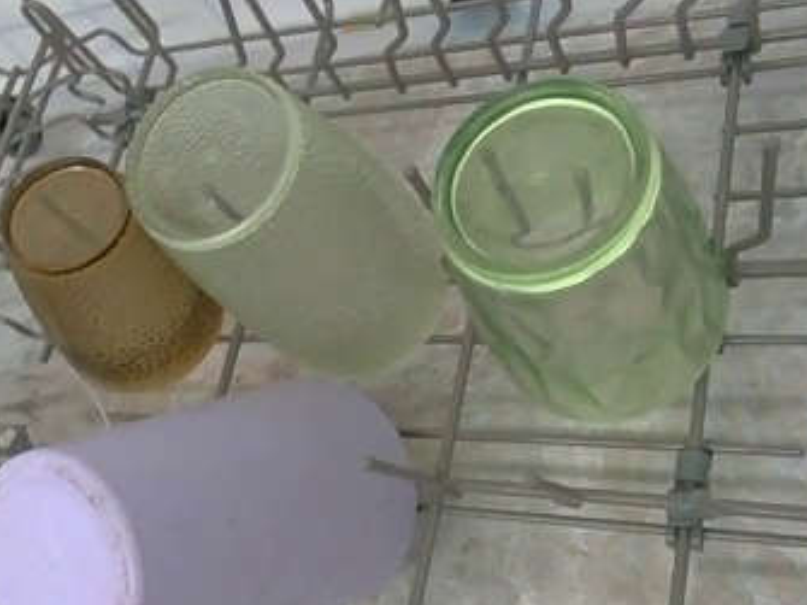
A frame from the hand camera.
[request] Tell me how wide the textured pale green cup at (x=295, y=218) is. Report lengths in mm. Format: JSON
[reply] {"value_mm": 67}
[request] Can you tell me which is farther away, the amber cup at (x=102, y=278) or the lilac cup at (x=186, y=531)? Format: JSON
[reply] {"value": "amber cup"}
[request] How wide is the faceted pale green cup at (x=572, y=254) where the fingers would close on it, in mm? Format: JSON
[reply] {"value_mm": 70}
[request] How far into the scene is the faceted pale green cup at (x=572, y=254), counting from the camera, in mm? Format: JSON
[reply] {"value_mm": 246}
